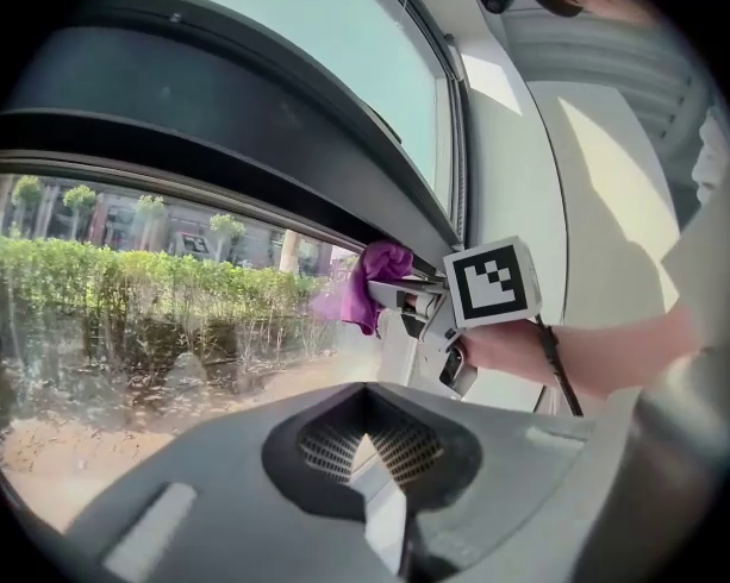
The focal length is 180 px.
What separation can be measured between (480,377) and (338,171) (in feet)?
1.951

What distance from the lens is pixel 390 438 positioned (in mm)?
80

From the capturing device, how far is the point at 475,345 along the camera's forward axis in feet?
0.593

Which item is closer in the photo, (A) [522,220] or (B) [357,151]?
(B) [357,151]

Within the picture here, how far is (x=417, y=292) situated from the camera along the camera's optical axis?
0.202 m

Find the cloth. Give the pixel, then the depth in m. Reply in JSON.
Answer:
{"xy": [362, 299], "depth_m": 0.262}

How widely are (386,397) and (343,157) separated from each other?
19.5 centimetres

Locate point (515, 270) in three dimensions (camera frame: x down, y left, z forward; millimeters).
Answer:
(-18, -128, 128)

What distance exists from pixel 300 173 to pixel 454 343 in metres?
0.220

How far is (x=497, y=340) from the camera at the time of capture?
6.57 inches

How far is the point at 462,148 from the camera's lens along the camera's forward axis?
0.456 m

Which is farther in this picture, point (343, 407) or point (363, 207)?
point (363, 207)

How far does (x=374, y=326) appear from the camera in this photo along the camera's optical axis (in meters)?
0.269

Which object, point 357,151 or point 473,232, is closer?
point 357,151

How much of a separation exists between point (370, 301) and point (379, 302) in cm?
1.3

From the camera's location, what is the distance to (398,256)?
0.254 m

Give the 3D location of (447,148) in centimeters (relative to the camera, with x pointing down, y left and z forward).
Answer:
(-46.8, -26.8, 46.6)

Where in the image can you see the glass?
(158, 320)

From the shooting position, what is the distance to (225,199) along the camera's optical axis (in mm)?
144
